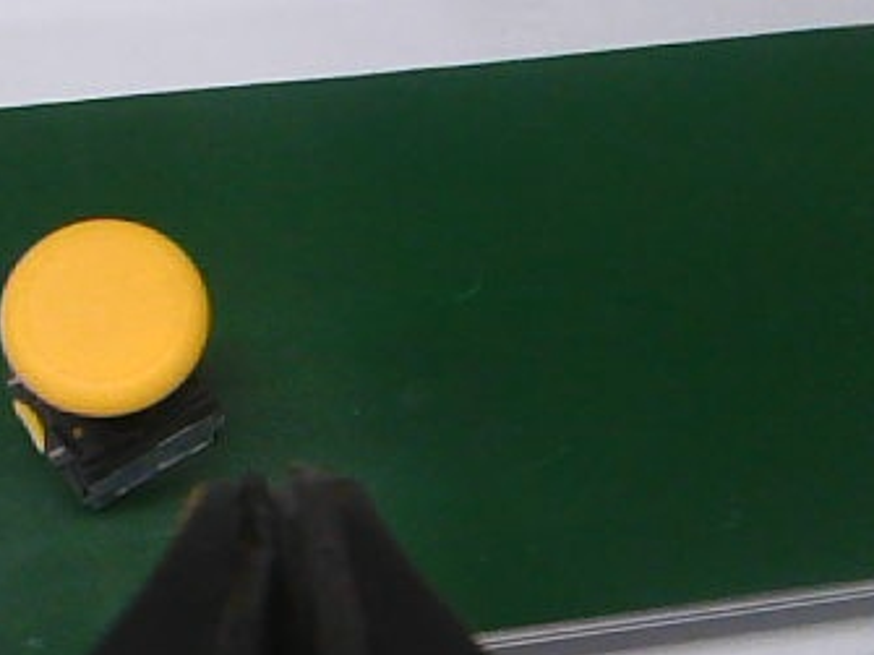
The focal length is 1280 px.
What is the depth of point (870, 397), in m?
0.314
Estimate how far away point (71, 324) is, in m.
0.246
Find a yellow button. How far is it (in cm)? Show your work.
Location: (105, 298)
Edges: (31, 389), (175, 245)
Apparent size = sqrt((175 - 31)**2 + (389 - 245)**2) = 204 px
Real size ~ 4.0 cm
Distance from the camera = focal length * real size / apparent size = 1280 * 4.0 / 204 = 25.1 cm
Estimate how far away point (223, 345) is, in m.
0.310
